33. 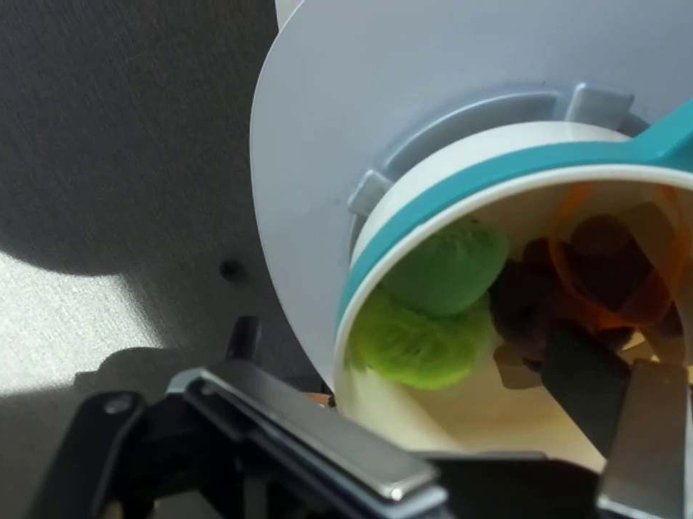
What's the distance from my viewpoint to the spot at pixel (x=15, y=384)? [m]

roughly 1.97 meters

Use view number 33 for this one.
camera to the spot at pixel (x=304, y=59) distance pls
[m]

roughly 0.19 meters

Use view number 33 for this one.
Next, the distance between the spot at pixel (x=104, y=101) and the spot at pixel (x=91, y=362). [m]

roughly 0.98 meters

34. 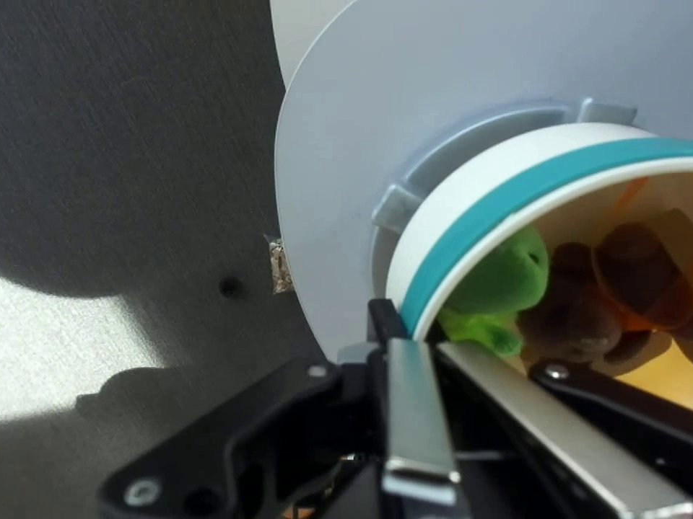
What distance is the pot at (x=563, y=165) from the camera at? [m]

roughly 0.13 meters

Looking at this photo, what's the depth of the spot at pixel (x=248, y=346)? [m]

roughly 1.76 meters

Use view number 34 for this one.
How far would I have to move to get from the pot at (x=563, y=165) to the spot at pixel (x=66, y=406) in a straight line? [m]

roughly 2.20 meters

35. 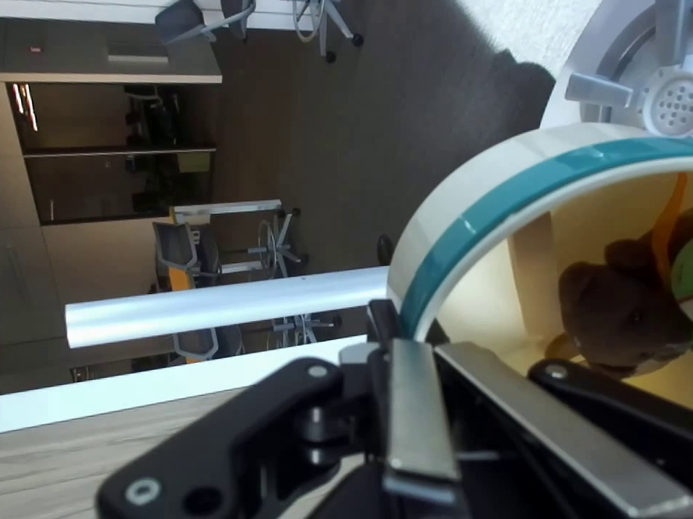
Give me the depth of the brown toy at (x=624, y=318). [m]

roughly 0.19 meters

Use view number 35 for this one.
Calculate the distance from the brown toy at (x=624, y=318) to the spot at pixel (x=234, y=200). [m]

roughly 6.87 meters

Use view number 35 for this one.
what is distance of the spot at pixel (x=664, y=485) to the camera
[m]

roughly 0.08 meters

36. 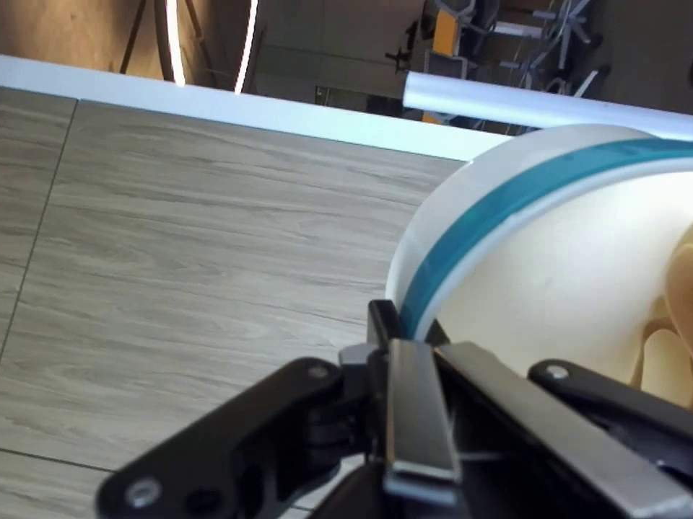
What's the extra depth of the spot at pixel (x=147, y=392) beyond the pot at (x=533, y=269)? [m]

roughly 1.19 meters

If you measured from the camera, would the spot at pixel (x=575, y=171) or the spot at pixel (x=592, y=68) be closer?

the spot at pixel (x=575, y=171)

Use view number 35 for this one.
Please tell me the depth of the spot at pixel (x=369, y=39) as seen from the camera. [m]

roughly 3.23 meters

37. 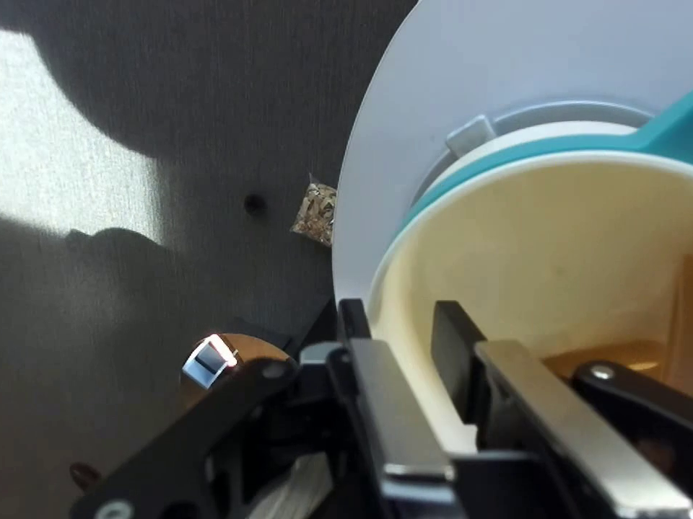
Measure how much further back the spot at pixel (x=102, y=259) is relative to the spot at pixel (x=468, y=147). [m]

roughly 1.76 meters

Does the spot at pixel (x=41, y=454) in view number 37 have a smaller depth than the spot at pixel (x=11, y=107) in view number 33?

no

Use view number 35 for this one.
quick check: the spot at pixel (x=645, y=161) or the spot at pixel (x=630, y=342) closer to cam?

the spot at pixel (x=645, y=161)

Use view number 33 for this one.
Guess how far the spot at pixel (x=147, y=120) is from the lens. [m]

roughly 1.44 meters

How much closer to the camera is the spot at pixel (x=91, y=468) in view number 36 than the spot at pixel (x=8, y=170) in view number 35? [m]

5.03 meters

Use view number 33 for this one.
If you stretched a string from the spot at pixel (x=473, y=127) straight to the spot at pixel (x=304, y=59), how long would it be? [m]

roughly 0.06 meters

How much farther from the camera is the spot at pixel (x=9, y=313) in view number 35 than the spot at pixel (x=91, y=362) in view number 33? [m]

5.31 meters

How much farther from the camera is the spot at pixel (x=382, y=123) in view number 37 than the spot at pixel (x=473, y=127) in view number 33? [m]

0.05 meters

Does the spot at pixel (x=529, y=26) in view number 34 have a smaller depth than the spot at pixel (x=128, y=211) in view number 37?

yes

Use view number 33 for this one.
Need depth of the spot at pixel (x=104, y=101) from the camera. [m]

roughly 1.42 meters

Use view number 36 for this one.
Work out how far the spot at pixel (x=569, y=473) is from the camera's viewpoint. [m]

roughly 0.08 meters

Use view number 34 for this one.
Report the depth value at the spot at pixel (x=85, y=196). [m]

roughly 1.53 meters

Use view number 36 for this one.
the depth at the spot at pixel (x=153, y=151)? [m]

roughly 1.53 meters

